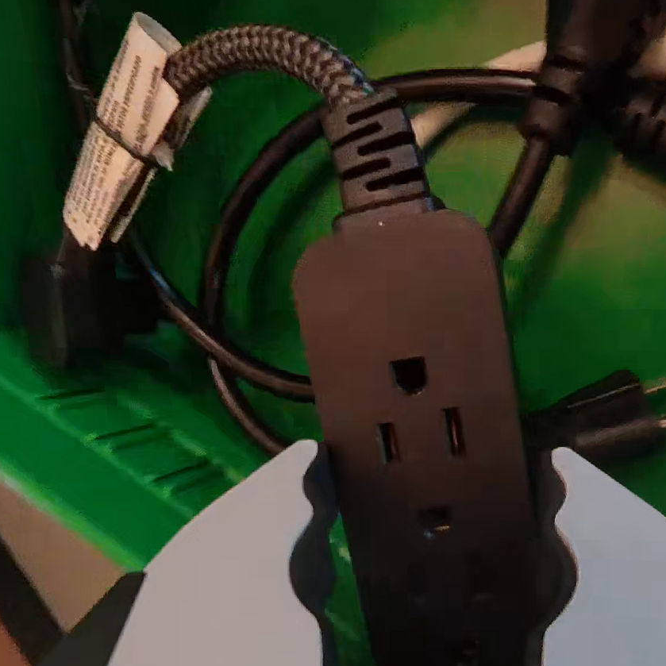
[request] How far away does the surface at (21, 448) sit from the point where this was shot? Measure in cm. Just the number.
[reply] 19.3
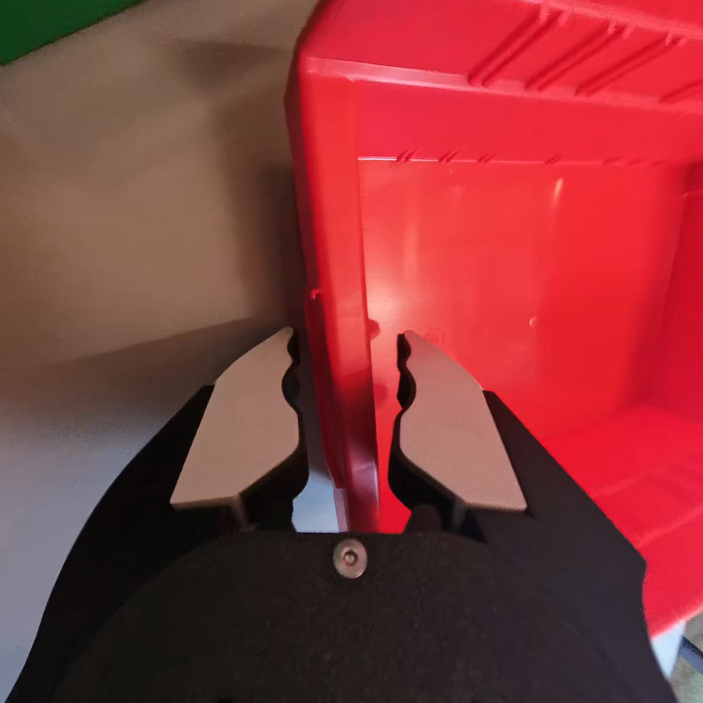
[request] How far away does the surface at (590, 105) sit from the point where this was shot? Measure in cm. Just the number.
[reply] 11.4
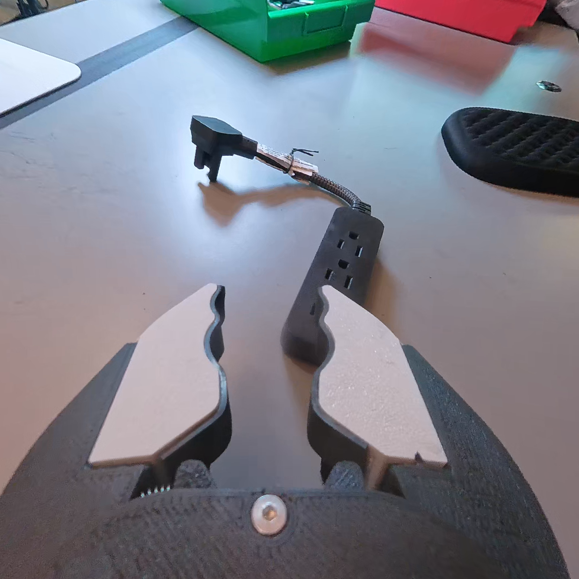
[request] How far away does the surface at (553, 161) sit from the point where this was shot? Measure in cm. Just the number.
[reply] 31.7
